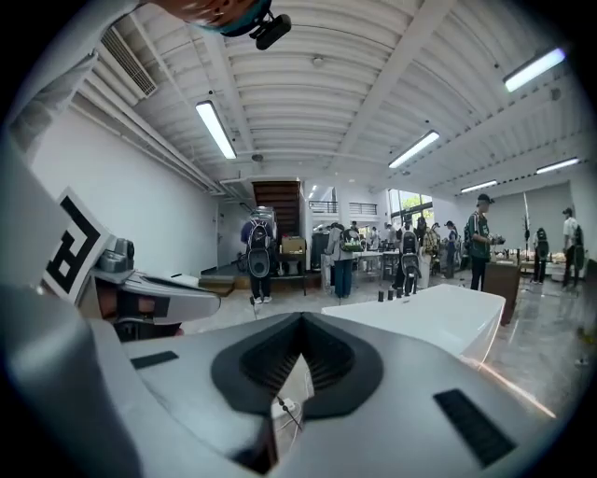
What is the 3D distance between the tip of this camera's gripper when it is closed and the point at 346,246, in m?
2.387

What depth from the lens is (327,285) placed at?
285.6 cm

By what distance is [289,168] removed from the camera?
325.0 cm

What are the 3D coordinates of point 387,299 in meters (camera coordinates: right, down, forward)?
(0.746, 0.500, 1.062)

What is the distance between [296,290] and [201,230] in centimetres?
297.2

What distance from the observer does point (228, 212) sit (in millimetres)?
4805

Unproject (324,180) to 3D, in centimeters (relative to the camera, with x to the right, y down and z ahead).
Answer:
(58.2, -161.2, 348.3)

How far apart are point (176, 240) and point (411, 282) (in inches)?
191.33

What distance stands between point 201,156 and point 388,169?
14.854ft

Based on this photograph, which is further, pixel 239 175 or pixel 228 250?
pixel 228 250

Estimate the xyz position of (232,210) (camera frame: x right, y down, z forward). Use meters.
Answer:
(-2.593, -1.174, 4.859)

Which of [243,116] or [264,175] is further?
[264,175]

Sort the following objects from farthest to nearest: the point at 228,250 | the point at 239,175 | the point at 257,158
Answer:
the point at 228,250 > the point at 239,175 > the point at 257,158

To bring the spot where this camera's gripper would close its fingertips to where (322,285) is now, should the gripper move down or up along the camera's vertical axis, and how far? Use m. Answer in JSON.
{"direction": "down", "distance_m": 0.965}

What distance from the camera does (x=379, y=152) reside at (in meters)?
2.491

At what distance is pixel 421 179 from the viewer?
3303mm

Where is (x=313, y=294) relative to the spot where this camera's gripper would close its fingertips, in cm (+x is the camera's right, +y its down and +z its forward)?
(26.0, 107.1, 276.6)

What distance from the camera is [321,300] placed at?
254.8cm

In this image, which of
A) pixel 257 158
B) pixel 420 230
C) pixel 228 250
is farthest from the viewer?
pixel 228 250

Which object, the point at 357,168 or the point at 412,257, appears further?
the point at 357,168

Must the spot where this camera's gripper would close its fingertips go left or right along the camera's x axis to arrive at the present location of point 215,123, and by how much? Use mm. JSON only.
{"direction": "left", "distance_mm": 1095}

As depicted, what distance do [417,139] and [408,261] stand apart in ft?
7.783

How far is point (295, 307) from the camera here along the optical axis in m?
2.250

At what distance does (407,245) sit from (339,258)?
1.413 m

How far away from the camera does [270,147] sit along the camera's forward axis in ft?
8.037

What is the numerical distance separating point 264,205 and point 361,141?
10.577 feet

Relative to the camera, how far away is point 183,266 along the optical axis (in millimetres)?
2503
